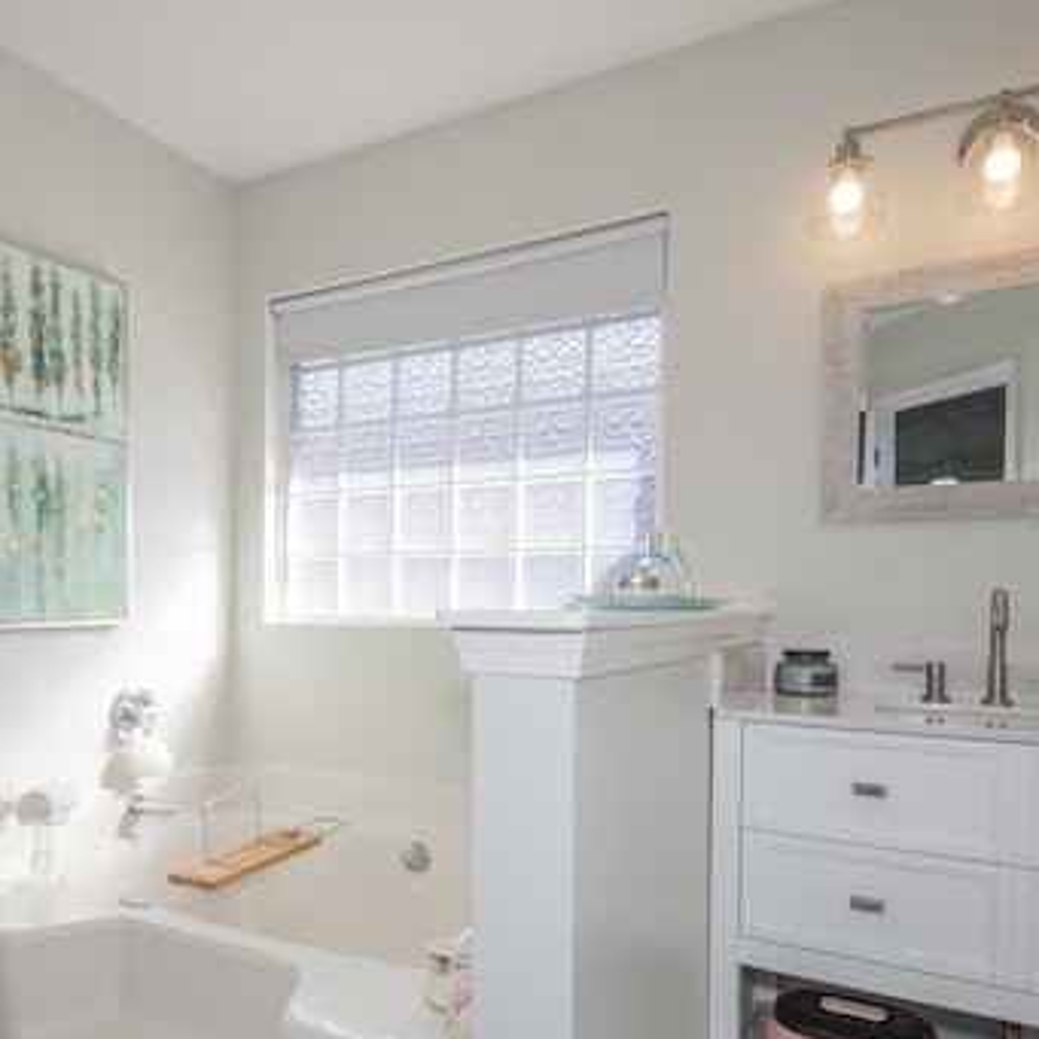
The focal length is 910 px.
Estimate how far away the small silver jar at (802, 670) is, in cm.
200.2
